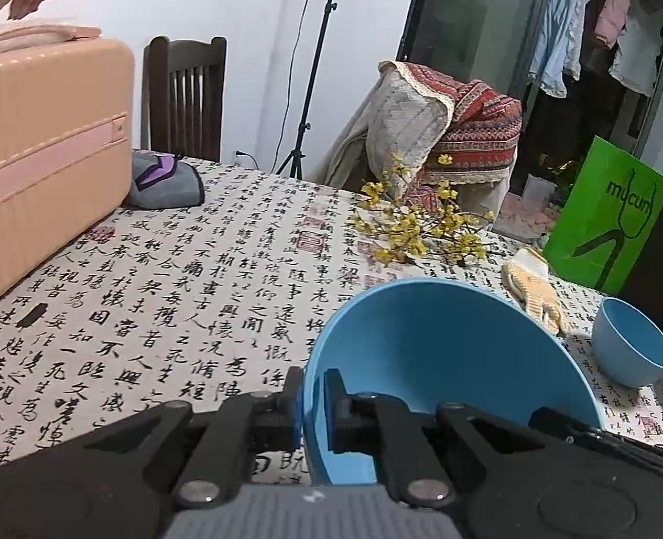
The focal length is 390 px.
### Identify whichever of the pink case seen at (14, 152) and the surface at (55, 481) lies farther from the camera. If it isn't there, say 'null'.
the pink case seen at (14, 152)

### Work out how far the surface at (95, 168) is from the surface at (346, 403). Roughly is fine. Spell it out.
forty-three centimetres

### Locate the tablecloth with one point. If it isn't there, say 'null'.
(192, 299)

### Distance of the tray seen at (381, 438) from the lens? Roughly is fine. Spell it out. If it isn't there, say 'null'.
null

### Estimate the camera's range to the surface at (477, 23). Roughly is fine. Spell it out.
one hundred sixty-five centimetres

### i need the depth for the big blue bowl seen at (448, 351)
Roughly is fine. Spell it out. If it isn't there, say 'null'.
twenty-one centimetres

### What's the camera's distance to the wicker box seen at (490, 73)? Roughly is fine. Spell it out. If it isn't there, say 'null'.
null

